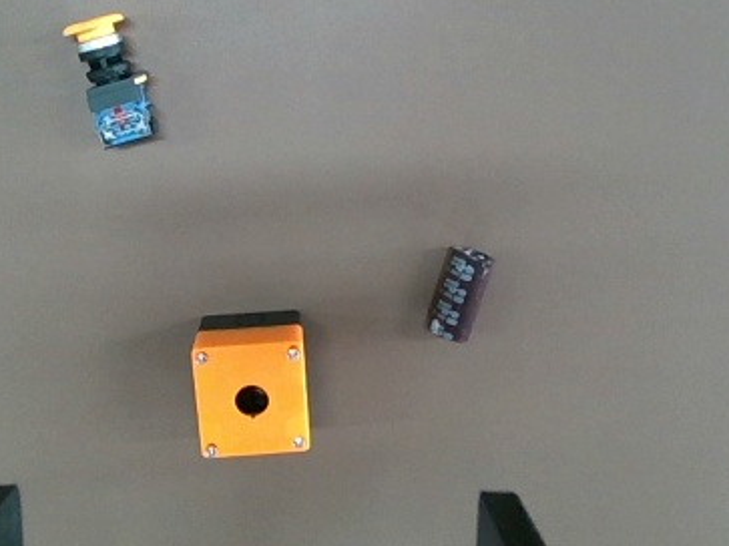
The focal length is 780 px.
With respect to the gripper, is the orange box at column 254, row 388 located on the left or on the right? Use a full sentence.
With respect to the fingers, the orange box at column 254, row 388 is located on the left.
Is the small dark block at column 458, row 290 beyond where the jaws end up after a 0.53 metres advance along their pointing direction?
no
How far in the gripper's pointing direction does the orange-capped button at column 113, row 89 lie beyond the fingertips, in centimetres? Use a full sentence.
For the fingertips to be even with the orange-capped button at column 113, row 89, the arm must advance 33.9 centimetres.
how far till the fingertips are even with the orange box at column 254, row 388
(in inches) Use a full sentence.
The approach depth from the fingertips to the orange box at column 254, row 388 is about 13.5 inches.
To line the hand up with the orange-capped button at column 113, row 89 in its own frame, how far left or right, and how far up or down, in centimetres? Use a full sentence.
To center the orange-capped button at column 113, row 89 on the tool axis, the gripper moves 10.8 centimetres left and 10.8 centimetres up.
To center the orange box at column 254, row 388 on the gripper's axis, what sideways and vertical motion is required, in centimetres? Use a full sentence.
In the end effector's frame, pointing the fingers straight at the orange box at column 254, row 388 calls for a shift of 2.2 centimetres left and 8.7 centimetres down.
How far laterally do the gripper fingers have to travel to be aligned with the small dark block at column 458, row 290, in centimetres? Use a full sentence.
The side-to-side move that centers the gripper on the small dark block at column 458, row 290 is 11.7 centimetres right.
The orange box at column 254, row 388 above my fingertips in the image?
Yes.
